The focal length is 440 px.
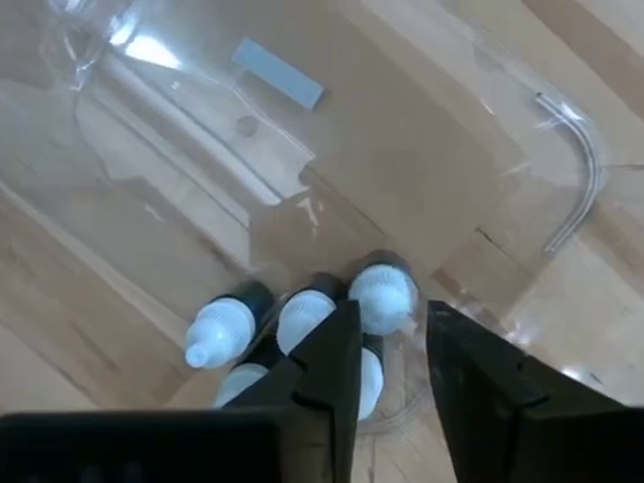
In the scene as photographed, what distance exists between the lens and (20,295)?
0.182 meters

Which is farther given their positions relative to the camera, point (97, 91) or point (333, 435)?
point (97, 91)

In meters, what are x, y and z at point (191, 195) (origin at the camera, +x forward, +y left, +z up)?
(0.166, 0.048, 0.017)

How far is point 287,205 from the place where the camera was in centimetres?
16.1

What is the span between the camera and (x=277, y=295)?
166mm

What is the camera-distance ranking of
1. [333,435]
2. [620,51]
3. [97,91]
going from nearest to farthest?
[333,435], [620,51], [97,91]

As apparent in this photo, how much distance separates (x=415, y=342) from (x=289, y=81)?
106 millimetres

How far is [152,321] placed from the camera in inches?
6.90

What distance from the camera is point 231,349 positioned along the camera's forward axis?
13.3 cm

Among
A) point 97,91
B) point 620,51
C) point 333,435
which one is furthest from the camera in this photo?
point 97,91

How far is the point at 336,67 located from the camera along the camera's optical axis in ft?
0.498

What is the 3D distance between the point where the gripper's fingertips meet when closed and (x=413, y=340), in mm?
59

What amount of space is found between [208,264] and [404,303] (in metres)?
0.080

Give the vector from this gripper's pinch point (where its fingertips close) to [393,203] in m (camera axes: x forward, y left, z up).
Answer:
(0.048, -0.007, 0.033)

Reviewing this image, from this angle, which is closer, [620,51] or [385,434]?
[620,51]

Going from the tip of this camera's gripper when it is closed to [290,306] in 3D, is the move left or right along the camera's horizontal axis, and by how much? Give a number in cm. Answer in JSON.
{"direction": "left", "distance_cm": 2.8}

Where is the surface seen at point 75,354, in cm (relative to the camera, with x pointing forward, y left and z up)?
(18.2, 9.9, -4.6)

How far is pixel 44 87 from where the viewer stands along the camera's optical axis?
0.168 metres

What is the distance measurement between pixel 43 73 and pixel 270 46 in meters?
0.085

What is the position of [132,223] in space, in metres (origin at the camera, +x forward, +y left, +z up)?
(0.171, 0.071, 0.007)

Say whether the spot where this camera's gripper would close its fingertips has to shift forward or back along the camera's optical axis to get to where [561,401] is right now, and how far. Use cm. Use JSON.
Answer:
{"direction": "back", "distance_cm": 5.1}

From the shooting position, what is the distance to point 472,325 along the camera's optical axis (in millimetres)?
87

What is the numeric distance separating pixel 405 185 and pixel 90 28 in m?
0.127

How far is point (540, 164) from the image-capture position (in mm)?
146

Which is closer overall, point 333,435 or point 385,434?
point 333,435

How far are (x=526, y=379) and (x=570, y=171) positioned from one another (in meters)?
0.109

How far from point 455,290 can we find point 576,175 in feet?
0.191
